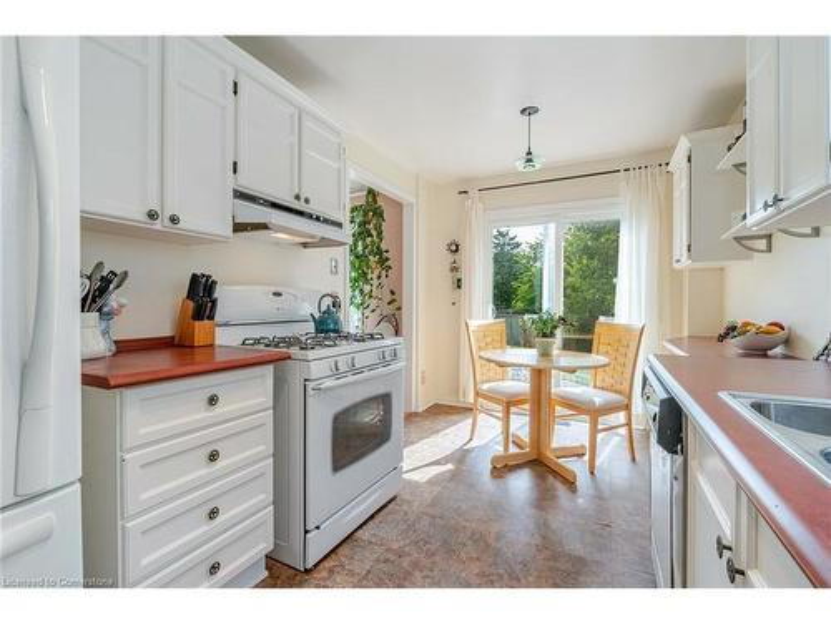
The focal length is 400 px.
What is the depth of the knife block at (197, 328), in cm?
180.2
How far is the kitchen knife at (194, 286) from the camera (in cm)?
183.6
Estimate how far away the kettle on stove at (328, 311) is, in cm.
243.6
